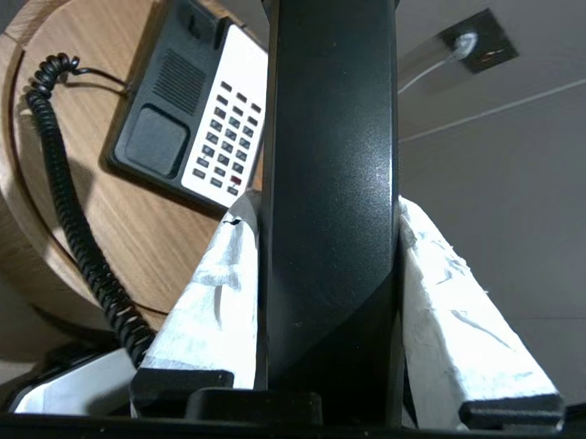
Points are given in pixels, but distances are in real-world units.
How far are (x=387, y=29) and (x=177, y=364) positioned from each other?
0.090 m

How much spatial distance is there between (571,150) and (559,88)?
147mm

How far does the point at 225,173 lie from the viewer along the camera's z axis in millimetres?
426

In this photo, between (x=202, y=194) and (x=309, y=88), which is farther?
(x=202, y=194)

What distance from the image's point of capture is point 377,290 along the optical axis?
91 millimetres

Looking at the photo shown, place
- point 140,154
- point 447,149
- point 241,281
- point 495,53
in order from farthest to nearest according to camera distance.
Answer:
point 447,149, point 495,53, point 140,154, point 241,281

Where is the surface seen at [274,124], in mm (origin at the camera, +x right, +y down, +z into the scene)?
(-4, -23, 96)

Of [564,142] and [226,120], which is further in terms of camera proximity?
[564,142]

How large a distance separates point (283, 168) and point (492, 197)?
0.966 m

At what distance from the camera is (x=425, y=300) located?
7.5 centimetres

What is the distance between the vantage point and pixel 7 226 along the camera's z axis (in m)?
0.306

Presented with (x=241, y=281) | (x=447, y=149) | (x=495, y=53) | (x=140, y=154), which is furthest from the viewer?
(x=447, y=149)

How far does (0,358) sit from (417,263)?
95.0 centimetres

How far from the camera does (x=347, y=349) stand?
90 millimetres

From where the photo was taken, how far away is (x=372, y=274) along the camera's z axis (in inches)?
3.59

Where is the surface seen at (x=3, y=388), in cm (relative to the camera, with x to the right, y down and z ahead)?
(-56.9, 33.3, 76.2)

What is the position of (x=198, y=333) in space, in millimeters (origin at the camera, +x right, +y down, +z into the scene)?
(-17, 20, 69)

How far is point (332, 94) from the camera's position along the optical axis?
0.319 ft

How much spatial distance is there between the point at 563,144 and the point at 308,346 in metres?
0.976

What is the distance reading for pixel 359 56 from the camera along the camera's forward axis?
0.099 meters

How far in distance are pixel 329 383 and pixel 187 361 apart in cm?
3.8

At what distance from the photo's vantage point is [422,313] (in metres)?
0.075

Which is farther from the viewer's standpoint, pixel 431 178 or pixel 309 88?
pixel 431 178
